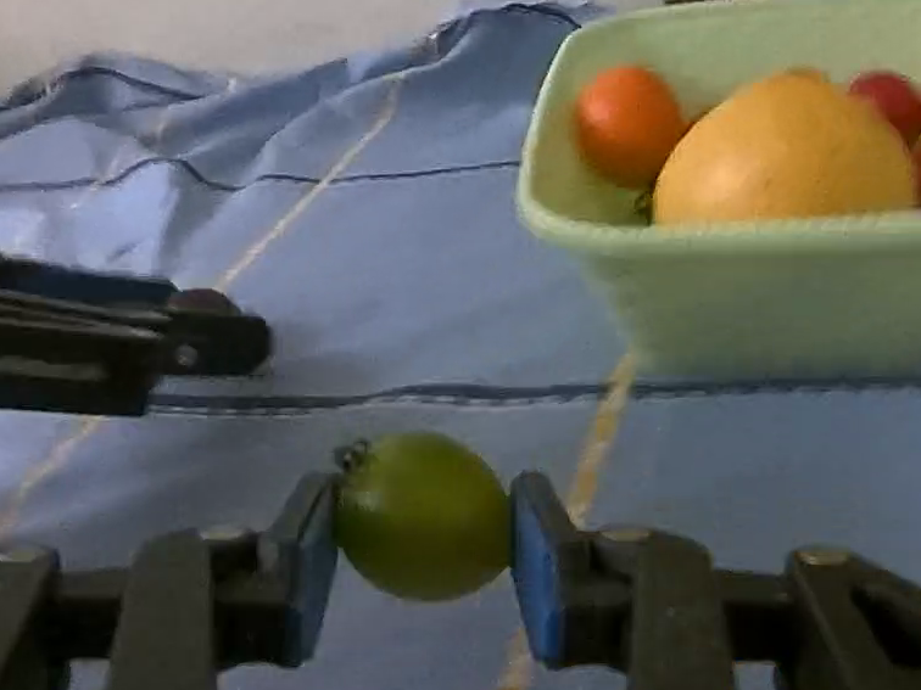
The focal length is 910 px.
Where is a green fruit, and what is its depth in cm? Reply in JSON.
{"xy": [426, 516], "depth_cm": 12.9}
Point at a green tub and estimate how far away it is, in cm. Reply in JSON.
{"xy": [844, 279], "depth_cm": 18.3}
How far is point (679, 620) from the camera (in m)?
0.077
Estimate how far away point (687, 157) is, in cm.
21.2
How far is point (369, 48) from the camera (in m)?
0.507
